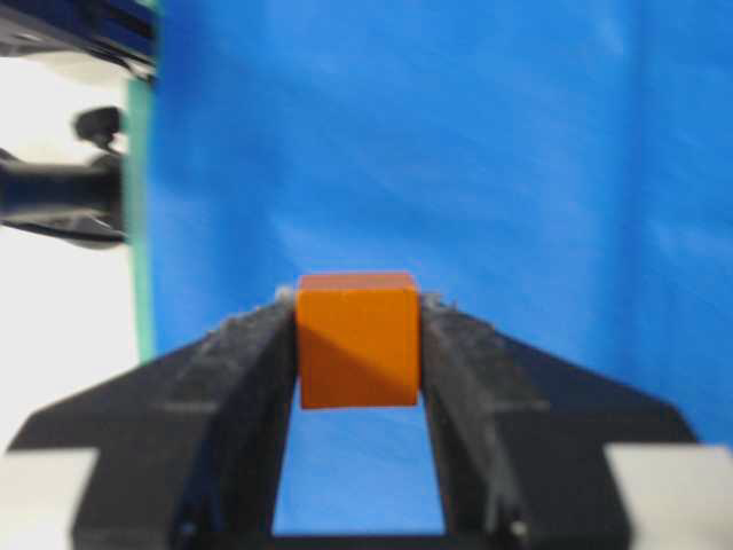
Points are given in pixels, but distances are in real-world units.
range pixel (525, 241) to pixel (371, 356) - 231mm
pixel (318, 224) camera range - 367mm
camera-nearest of pixel (371, 356) and pixel (55, 180) - pixel (371, 356)
estimated 3D distance, pixel (362, 77) to pixel (280, 426) - 254mm
